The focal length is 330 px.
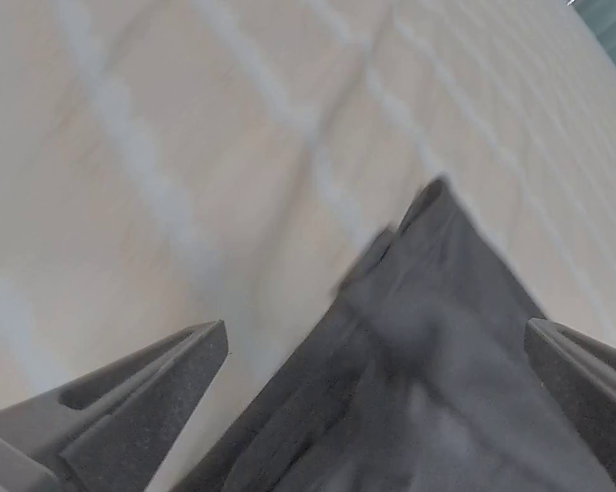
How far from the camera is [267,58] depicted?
0.166m

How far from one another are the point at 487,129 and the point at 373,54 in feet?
0.383

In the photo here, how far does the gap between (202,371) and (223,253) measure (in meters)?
0.055

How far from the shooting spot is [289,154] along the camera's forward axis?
159 mm

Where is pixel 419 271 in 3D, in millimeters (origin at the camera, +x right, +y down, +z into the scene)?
(56, 14, 162)

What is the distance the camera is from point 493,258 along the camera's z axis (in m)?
0.186

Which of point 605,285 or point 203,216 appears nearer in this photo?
point 203,216

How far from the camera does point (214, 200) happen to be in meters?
0.141

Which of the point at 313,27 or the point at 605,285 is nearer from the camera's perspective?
the point at 313,27

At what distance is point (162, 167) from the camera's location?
0.441ft

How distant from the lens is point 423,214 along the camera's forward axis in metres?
0.175

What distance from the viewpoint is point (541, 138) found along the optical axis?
0.267m

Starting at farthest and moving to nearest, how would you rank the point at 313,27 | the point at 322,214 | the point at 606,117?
1. the point at 606,117
2. the point at 313,27
3. the point at 322,214

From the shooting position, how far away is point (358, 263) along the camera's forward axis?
0.524 ft

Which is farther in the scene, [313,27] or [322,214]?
[313,27]

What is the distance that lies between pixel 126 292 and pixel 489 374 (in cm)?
17.6

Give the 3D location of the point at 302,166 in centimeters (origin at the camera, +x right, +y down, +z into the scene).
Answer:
(-0.3, -3.9, 16.1)

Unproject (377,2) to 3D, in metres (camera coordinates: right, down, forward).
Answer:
(0.052, -0.201, 0.217)

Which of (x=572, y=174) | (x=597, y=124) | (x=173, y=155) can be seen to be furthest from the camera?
(x=597, y=124)

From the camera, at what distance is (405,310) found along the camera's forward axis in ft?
0.502

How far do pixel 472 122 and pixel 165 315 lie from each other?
0.801ft

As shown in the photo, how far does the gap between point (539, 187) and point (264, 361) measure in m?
0.263

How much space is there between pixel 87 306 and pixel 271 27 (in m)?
0.175
